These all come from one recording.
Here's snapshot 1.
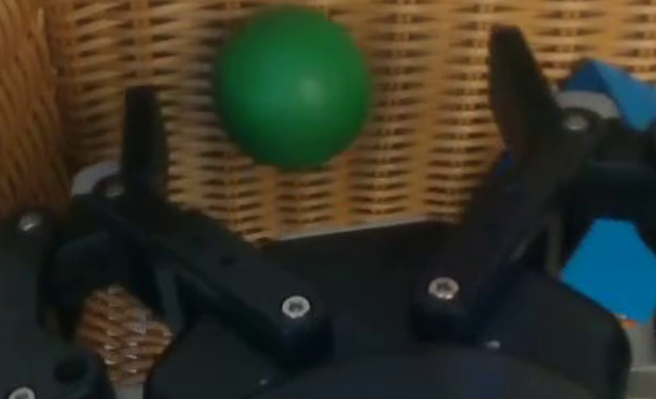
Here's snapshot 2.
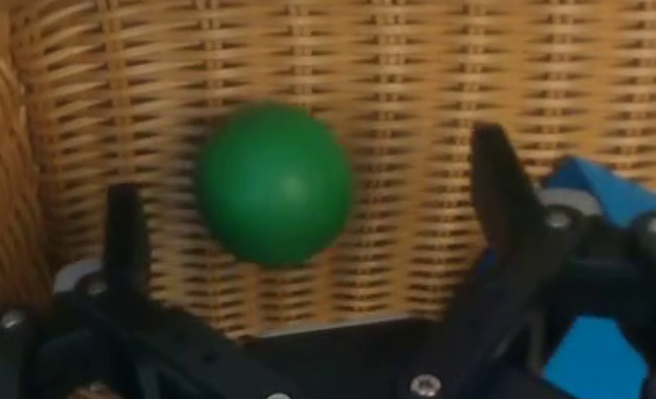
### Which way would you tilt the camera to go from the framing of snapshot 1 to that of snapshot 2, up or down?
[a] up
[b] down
[a] up

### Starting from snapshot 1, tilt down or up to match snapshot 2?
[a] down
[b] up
[b] up

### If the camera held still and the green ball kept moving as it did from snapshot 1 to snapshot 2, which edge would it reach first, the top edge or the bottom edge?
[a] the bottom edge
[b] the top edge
[a] the bottom edge

